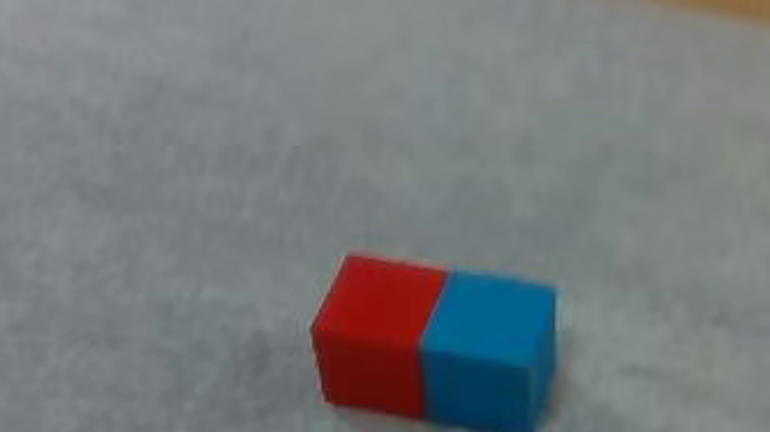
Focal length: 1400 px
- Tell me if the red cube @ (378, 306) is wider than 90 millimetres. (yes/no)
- no
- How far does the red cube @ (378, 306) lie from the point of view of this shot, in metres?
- 0.499 metres
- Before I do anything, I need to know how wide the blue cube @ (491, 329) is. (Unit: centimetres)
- 5.0 centimetres
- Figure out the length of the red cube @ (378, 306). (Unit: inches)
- 2.1 inches
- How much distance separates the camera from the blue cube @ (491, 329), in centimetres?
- 49.3 centimetres
